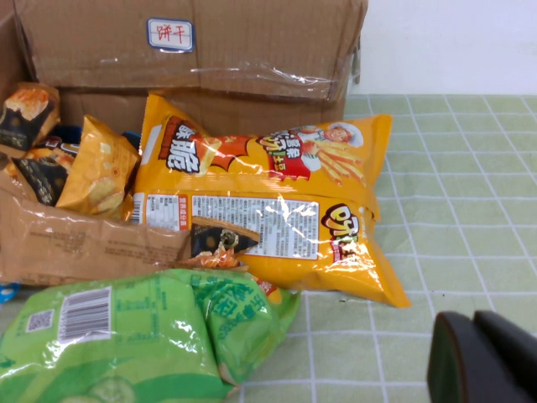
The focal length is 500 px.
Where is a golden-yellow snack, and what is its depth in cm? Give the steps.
Location: (297, 186)
Opposite edges: (134, 188), (378, 209)
Span in the image = √((378 - 134)² + (209 - 188)²) = 245 px
Actual span ≈ 20.7 cm
Distance = focal length × actual span / span in the image = 500 × 20.7 / 245 = 42.2 cm
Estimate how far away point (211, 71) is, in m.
0.44
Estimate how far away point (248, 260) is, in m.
0.39
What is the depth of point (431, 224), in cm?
47.6
